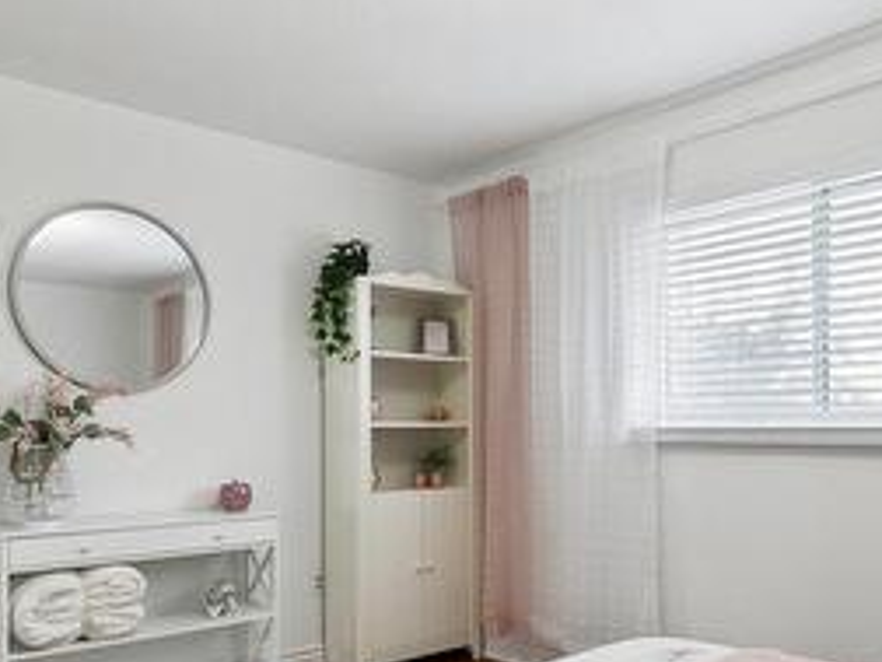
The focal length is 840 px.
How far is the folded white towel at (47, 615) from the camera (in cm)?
282.0
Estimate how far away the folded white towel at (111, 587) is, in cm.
296.9
